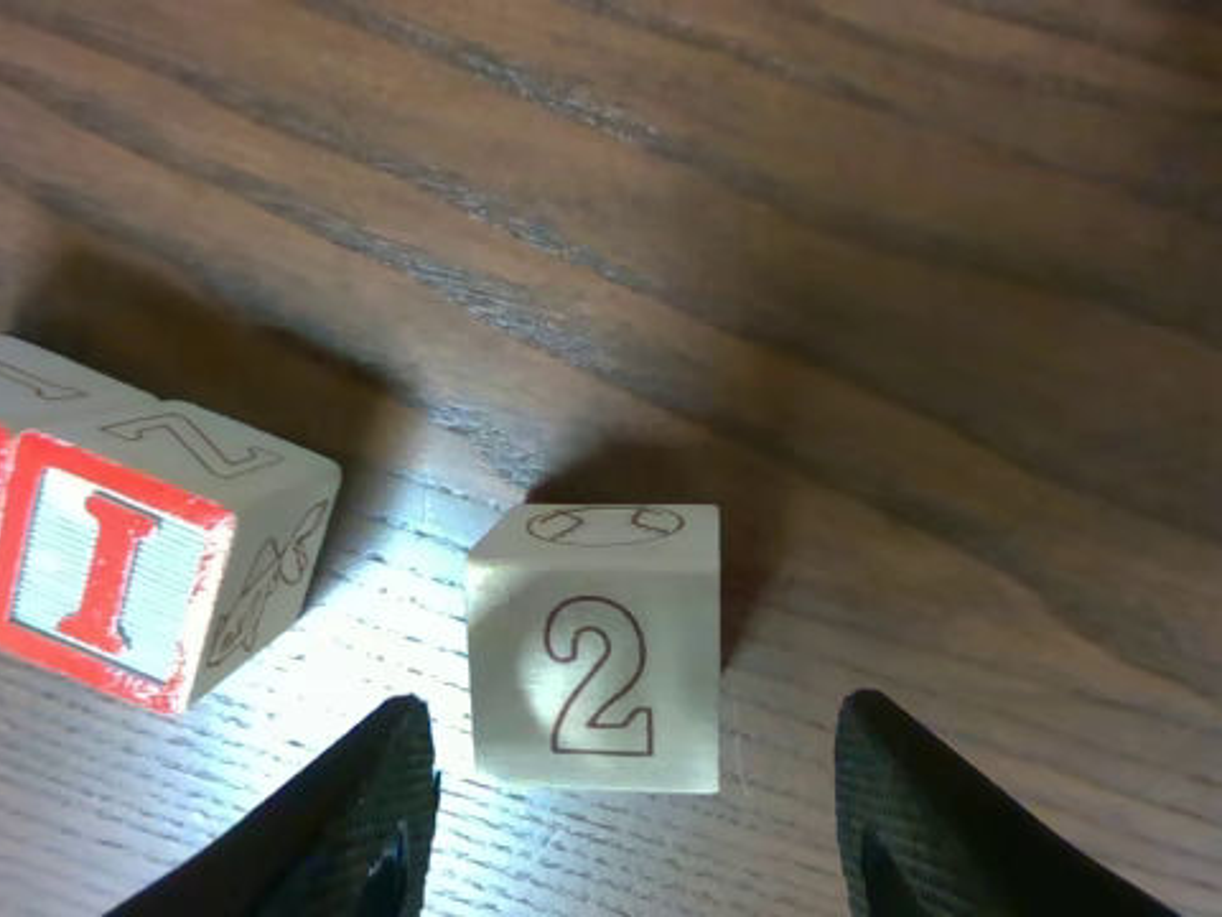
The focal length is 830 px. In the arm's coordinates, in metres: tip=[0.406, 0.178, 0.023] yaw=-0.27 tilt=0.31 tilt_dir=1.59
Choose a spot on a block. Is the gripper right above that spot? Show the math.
Block: pixel (594, 576)
Where the gripper would land: (625, 741)
Gap right in the image: about -0.004 m
Gap up in the image: about 0.021 m
Image right, in the arm's axes = (cos(yaw), sin(yaw)) = (cos(-0.27), sin(-0.27)) = (0.964, -0.267)
Image up, in the arm's axes = (-sin(yaw), cos(yaw)) = (0.267, 0.964)
Move = gap right * image right + gap up * image up = -0.004 * (0.964, -0.267) + 0.021 * (0.267, 0.964) = (0.002, 0.021) m
New position = tip + move = (0.406, 0.178) + (0.002, 0.021) = (0.408, 0.199) m
Length of the move = sqrt(0.002^2 + 0.021^2) = 0.021 m
Lined up (within 0.02 m)? 0.021 >= 0.02, so no
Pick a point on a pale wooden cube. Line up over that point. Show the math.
Pale wooden cube: pixel (169, 505)
Where the gripper would land: (625, 741)
Gap right in the image: about -0.056 m
Gap up in the image: about 0.028 m
Image right, in the arm's axes = (cos(yaw), sin(yaw)) = (cos(-0.27), sin(-0.27)) = (0.964, -0.267)
Image up, in the arm's axes = (-sin(yaw), cos(yaw)) = (0.267, 0.964)
Move = gap right * image right + gap up * image up = -0.056 * (0.964, -0.267) + 0.028 * (0.267, 0.964) = (-0.047, 0.042) m
New position = tip + move = (0.406, 0.178) + (-0.047, 0.042) = (0.359, 0.220) m
Length of the move = sqrt((-0.047)^2 + 0.042^2) = 0.063 m
Lined up already (within 0.02 m)? 0.063 >= 0.02, so no
